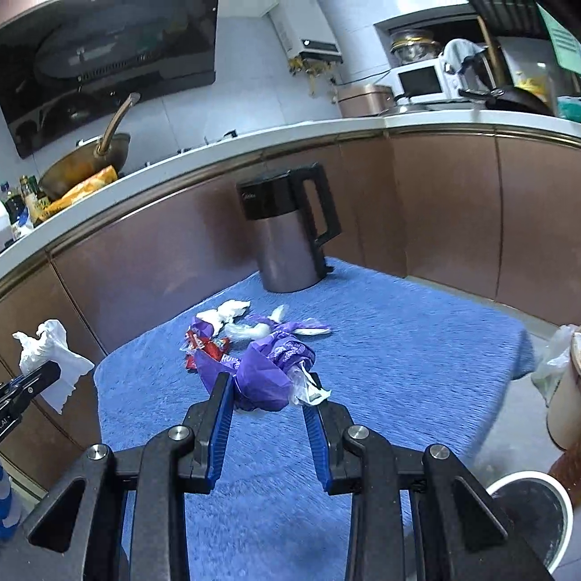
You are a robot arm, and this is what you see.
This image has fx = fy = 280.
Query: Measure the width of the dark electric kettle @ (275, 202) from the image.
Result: Approximately 0.171 m.
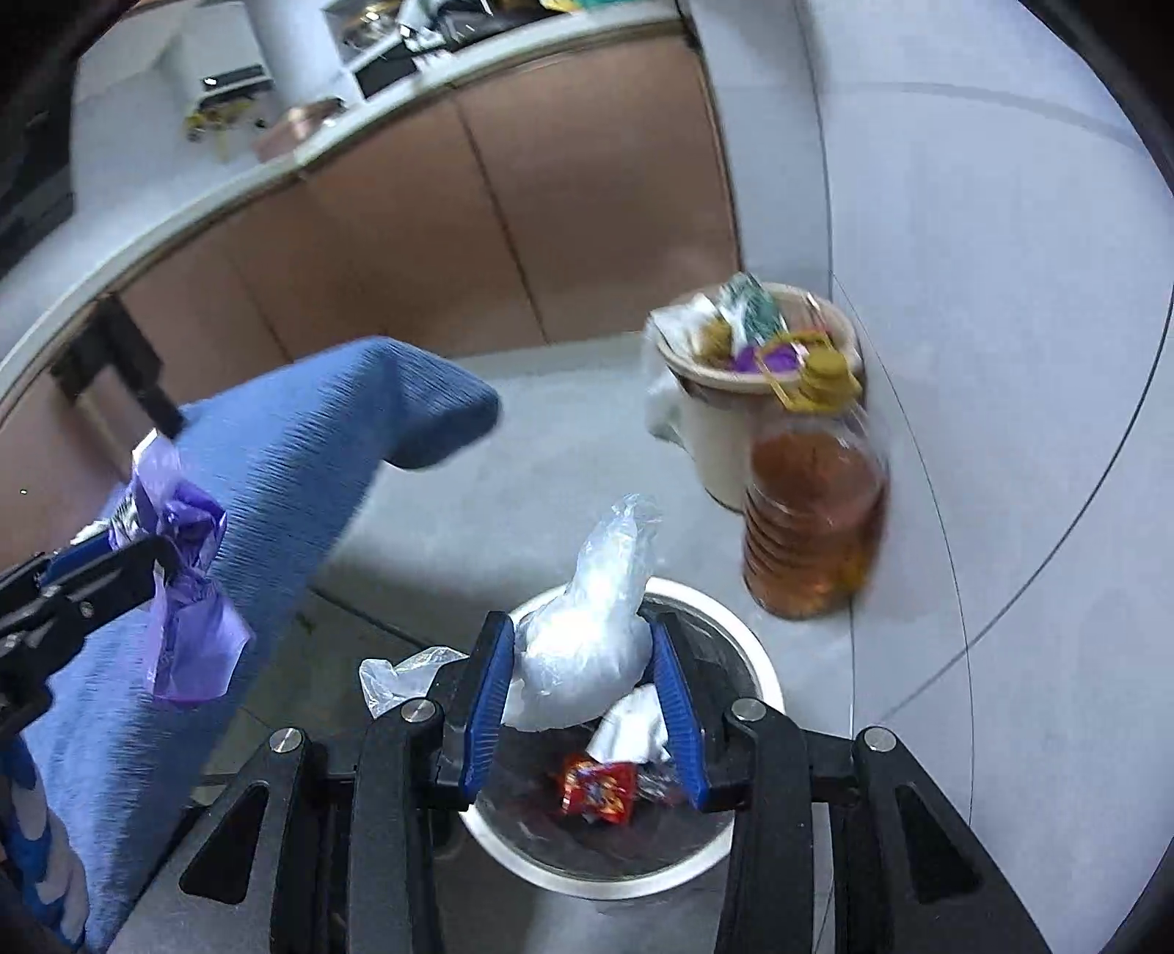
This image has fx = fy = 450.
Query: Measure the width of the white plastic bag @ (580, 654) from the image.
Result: Approximately 0.029 m.
